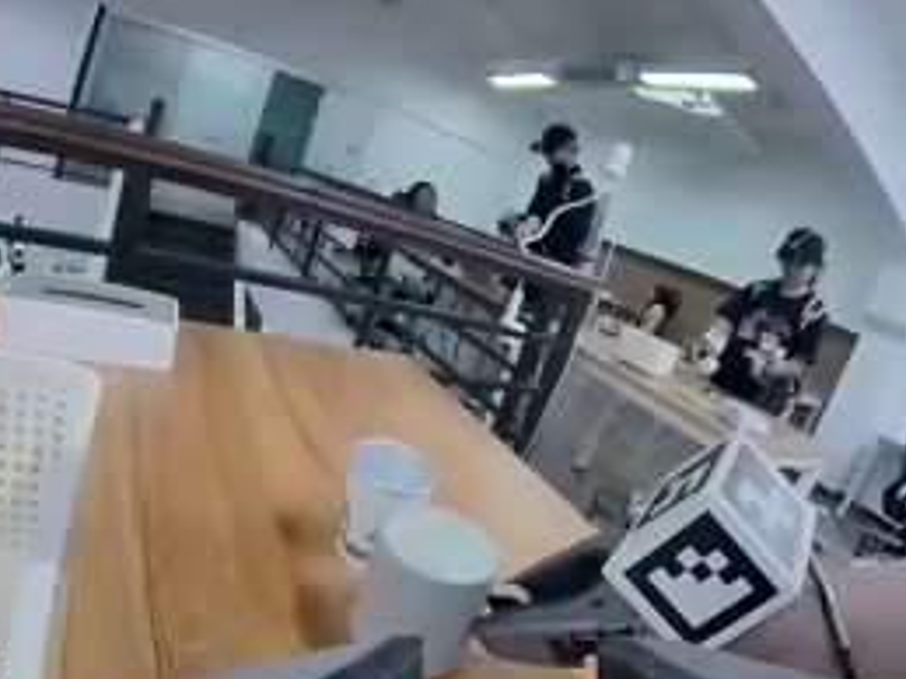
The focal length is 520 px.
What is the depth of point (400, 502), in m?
0.38
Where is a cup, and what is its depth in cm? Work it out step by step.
Pixel: (432, 565)
Endpoints: (370, 564), (479, 611)
Span in the image = sqrt((479 - 370)**2 + (611 - 564)**2) = 119 px
Physical span ~ 7.3 cm
Distance = focal length * physical span / span in the image = 520 * 7.3 / 119 = 31.9 cm
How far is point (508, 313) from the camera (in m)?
1.60
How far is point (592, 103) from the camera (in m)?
5.67
